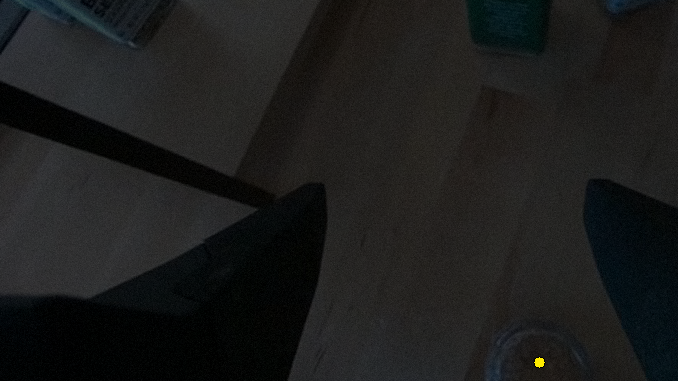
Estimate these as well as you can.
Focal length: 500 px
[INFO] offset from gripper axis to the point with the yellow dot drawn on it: right: 0.039 m, then down: 0.090 m
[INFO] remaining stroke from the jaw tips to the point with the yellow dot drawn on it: 0.043 m
